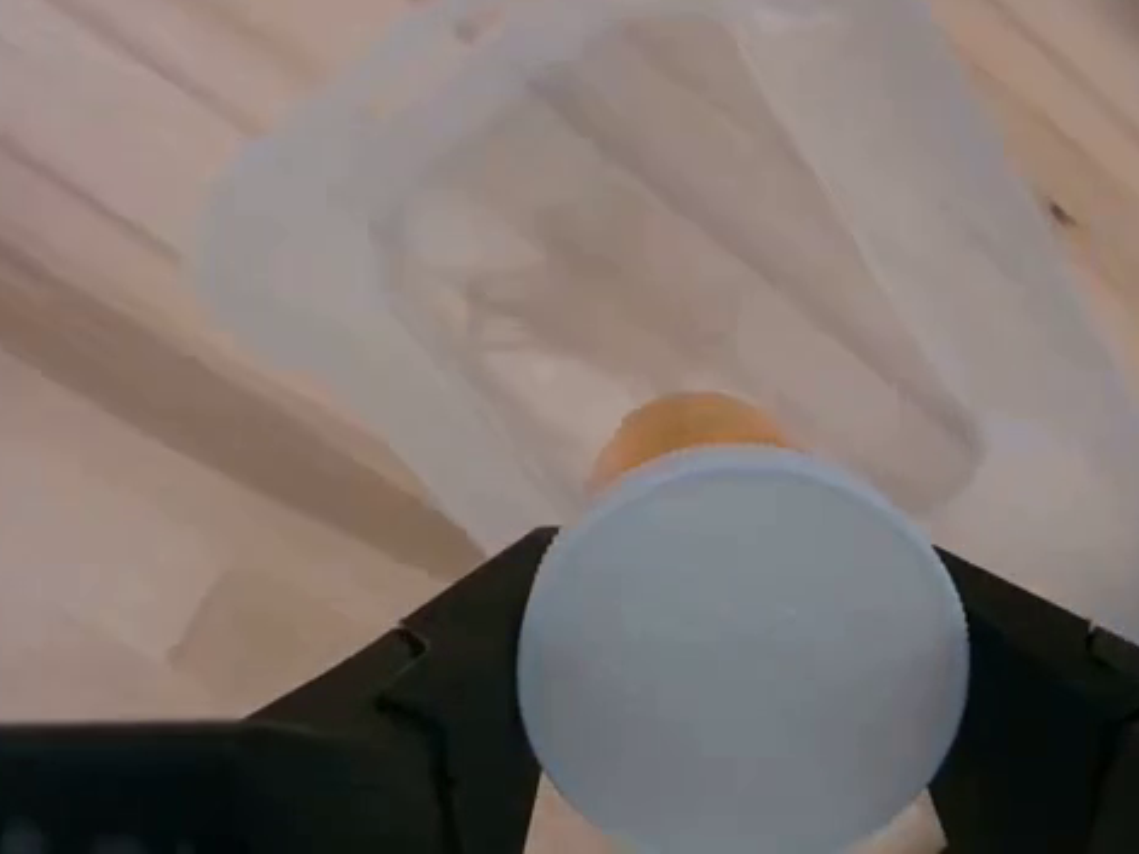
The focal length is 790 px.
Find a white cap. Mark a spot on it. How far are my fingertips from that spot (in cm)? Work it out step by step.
Where the fingertips would meet: pixel (732, 559), depth ≈ 10.9 cm
White cap: pixel (738, 618), depth ≈ 7.5 cm
Forward = object depth − fingertip depth = 7.5 − 10.9 = -3.4 cm
Right of the fingertips ≈ -0.3 cm
Down from the fingertips ≈ 0.0 cm
Distance = √(forward² + right² + down²) = √((-3.4)² + (-0.3)² + 0.0²) = 3.4 cm
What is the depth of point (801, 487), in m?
0.073
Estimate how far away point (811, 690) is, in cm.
7.6
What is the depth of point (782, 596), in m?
0.075
